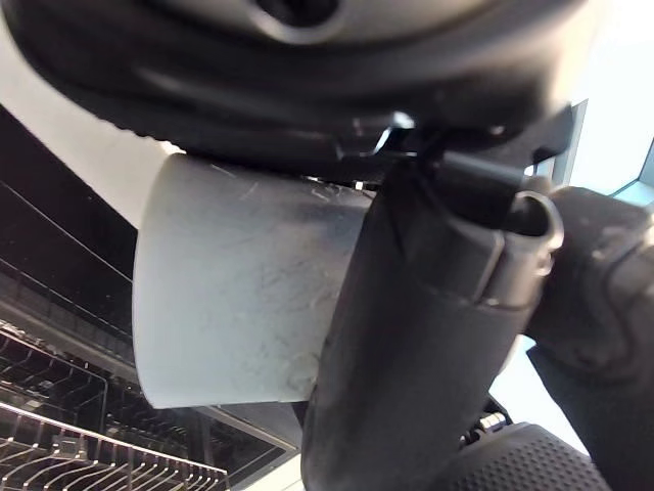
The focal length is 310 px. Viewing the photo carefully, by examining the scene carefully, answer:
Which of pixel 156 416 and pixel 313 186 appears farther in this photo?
pixel 156 416

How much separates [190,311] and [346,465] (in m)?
0.050

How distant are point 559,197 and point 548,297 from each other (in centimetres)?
2.2

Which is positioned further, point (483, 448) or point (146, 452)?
point (146, 452)

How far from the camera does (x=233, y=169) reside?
7.8 centimetres

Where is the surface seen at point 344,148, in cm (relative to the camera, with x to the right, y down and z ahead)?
(0.1, -2.0, 5.8)

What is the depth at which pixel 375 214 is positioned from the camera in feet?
0.198

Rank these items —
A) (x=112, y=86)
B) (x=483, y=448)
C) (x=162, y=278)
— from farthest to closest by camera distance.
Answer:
(x=483, y=448) → (x=162, y=278) → (x=112, y=86)

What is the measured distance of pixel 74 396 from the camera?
319mm

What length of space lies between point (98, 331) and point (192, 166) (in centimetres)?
27.7

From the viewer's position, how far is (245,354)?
0.076m

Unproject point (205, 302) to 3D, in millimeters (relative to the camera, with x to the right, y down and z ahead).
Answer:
(-32, 11, 73)

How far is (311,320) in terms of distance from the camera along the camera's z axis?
0.076m

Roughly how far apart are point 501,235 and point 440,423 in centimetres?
3.9

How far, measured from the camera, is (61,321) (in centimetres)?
25.1

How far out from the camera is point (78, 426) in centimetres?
33.5

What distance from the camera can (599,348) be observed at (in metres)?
0.059
